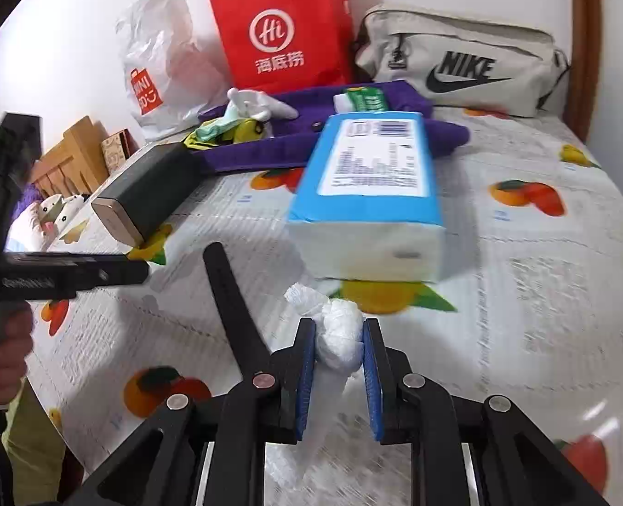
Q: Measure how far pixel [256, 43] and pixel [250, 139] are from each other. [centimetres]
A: Approximately 23.8 centimeters.
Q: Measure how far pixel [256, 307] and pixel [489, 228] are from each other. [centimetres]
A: Approximately 18.8 centimeters.
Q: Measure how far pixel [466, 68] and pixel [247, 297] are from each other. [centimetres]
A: Approximately 43.6 centimeters.
